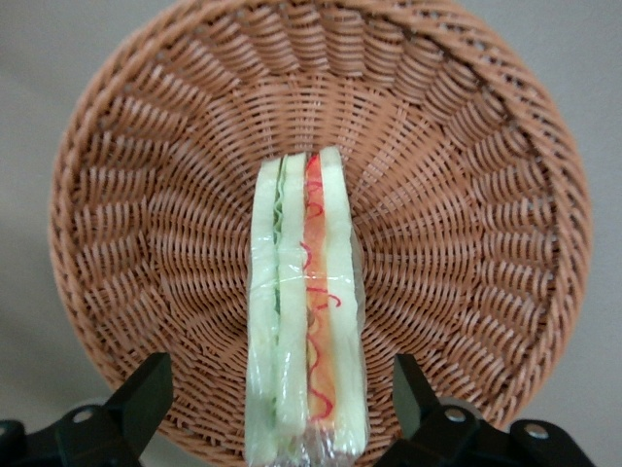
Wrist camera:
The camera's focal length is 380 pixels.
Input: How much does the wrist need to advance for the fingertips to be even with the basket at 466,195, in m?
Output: 0.077
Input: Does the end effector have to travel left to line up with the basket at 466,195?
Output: No
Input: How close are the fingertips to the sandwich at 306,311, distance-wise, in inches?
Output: 0.9
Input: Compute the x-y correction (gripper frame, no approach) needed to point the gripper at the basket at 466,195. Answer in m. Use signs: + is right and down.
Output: 0.106, -0.067
